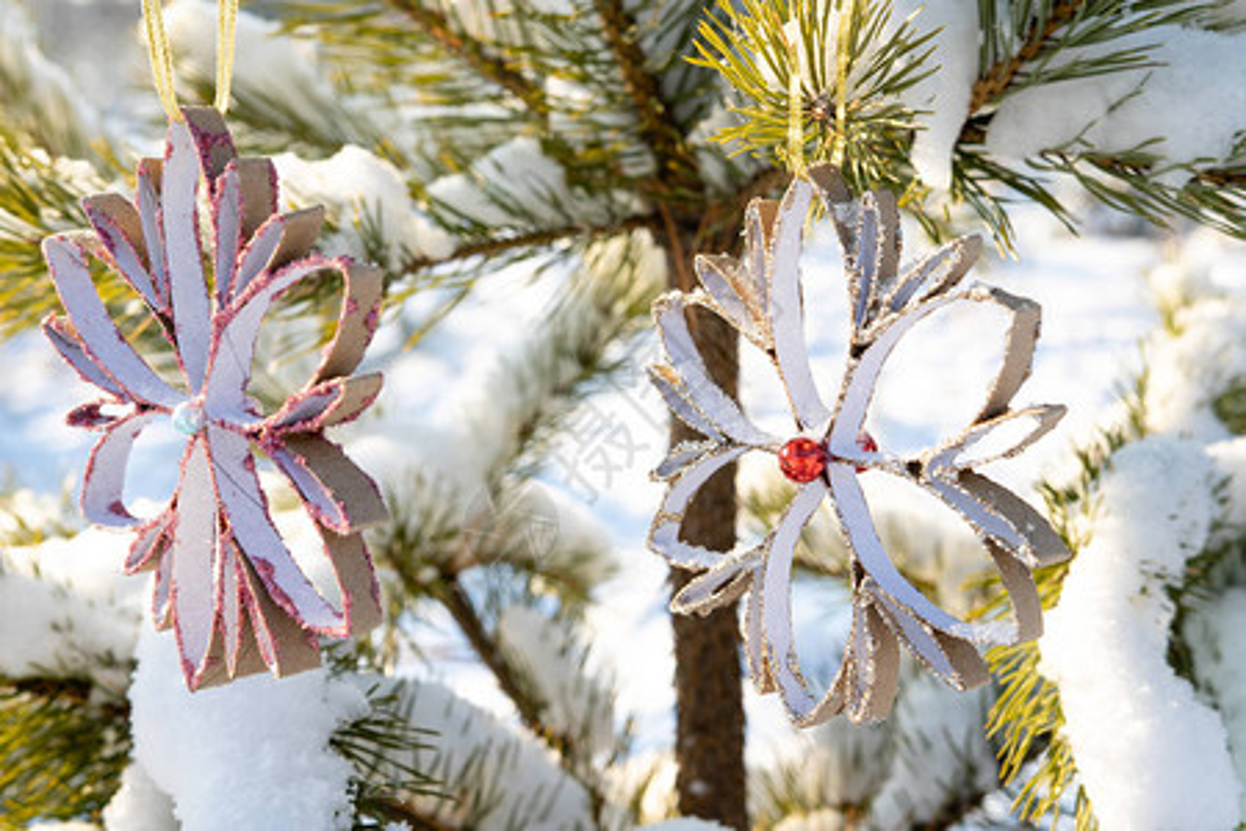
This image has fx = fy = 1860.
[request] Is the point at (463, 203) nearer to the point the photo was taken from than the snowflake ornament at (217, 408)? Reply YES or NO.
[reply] NO
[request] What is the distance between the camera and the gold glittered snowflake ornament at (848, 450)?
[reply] 402 millimeters
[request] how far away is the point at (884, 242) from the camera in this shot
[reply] 389 millimeters
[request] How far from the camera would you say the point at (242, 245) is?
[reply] 411 millimeters
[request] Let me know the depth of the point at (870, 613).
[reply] 403 millimeters
